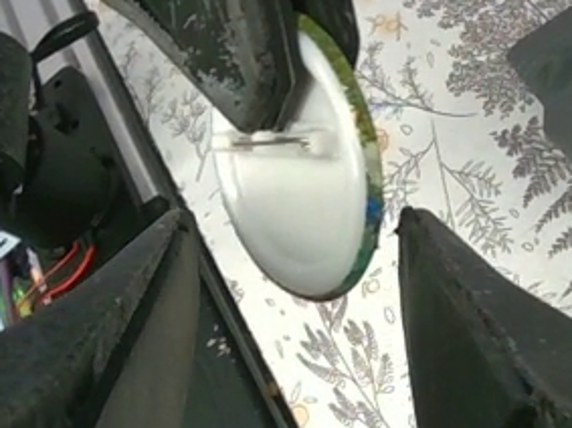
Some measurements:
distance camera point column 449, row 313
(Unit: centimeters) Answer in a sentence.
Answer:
The camera sees point column 449, row 313 at a depth of 9.9 cm.
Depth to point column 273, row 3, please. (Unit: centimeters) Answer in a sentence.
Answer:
In camera coordinates, point column 273, row 3 has a depth of 11.5 cm.
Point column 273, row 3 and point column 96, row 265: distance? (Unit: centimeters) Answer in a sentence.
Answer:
The distance from point column 273, row 3 to point column 96, row 265 is 39.1 cm.
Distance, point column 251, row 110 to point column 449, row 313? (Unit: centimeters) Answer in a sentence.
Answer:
The distance from point column 251, row 110 to point column 449, row 313 is 4.0 cm.
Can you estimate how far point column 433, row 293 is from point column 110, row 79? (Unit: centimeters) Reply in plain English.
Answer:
Straight-line distance, point column 110, row 79 to point column 433, row 293: 46.2 cm.
